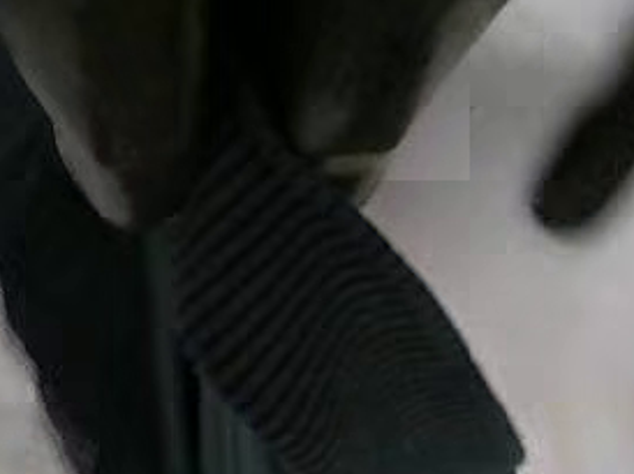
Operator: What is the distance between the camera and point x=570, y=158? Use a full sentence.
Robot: From the look of it, point x=570, y=158 is 71 centimetres from the camera.
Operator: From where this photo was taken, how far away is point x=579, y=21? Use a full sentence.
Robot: Along the camera's viewing axis, point x=579, y=21 is 71 centimetres out.
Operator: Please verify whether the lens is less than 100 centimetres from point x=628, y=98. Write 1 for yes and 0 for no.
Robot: 1
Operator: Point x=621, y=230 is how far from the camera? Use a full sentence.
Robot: The depth at point x=621, y=230 is 75 centimetres.
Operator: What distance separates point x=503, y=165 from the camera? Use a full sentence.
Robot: The depth at point x=503, y=165 is 72 centimetres.
